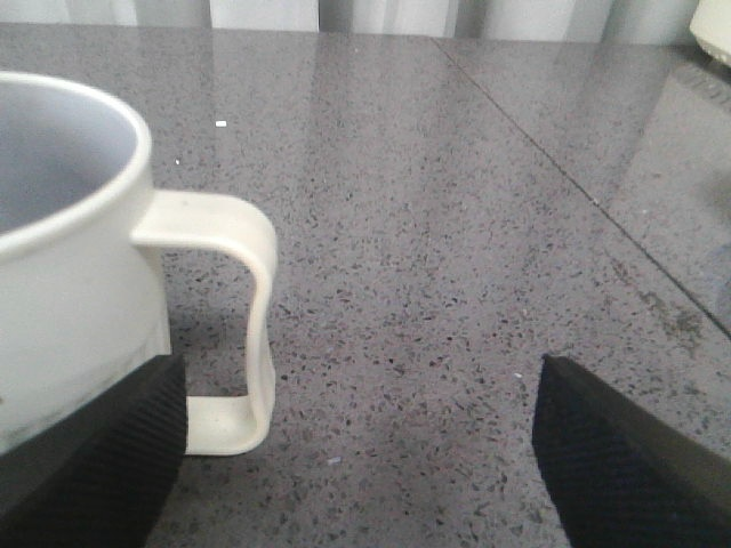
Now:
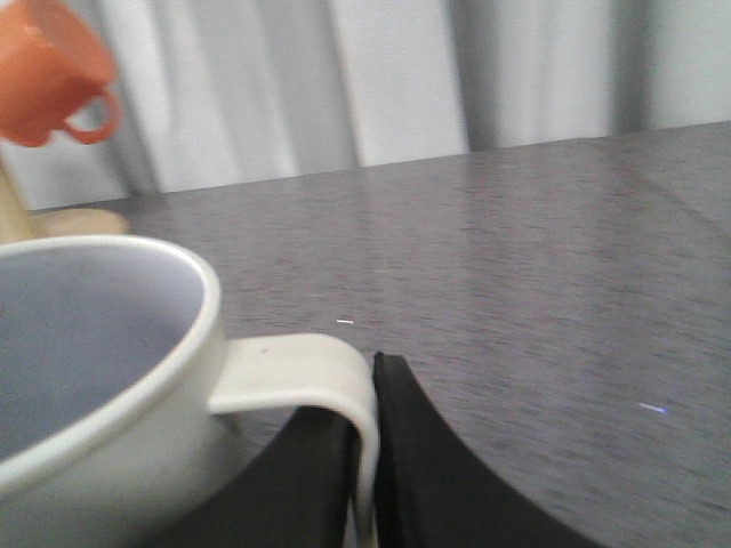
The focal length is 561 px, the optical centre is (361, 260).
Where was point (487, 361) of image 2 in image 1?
[309, 203]
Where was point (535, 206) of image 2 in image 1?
[373, 86]
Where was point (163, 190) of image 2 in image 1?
out of view
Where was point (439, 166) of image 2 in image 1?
[290, 39]
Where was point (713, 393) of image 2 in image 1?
[482, 235]
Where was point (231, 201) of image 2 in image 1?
[59, 40]
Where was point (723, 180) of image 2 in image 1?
[531, 87]
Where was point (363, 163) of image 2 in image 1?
[212, 25]
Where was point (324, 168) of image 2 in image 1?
[169, 23]
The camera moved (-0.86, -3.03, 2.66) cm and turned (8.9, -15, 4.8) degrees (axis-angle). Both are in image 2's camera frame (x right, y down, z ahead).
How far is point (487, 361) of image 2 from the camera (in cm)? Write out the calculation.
Match in image 1: (309, 203)
Lens distortion: small
With the camera's turn undone = (309, 203) rotated by (-8.9, 15, -4.8) degrees = (456, 289)
Shift in y = 289 - 361 = -72 px
Pixels from centre = 289 - 260 = 29 px
Depth = (focal length × move down - pixels from centre × move ahead) / shift = (561 × (-3.03) - 29 × 2.66) / (-72) = (-1699.83 - 77.14) / (-72) = -1776.97 / (-72) = 24.7 cm
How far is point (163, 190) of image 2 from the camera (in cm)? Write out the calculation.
Match in image 1: out of view, so can't triangulate
Estimated depth ≈ 51.1 cm
